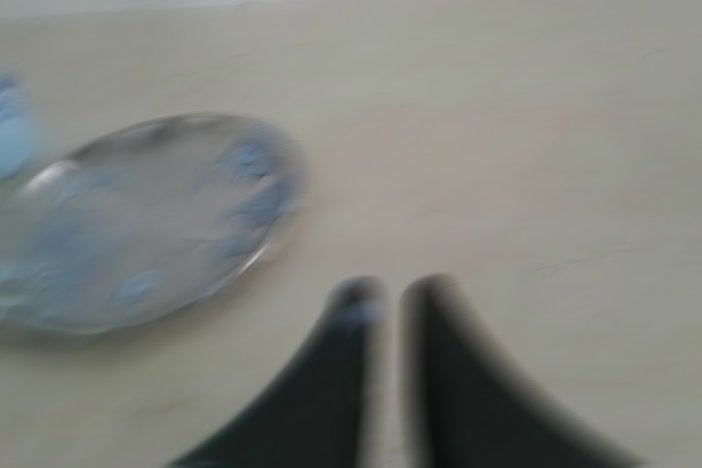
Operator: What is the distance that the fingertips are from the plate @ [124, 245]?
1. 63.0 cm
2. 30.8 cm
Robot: 2
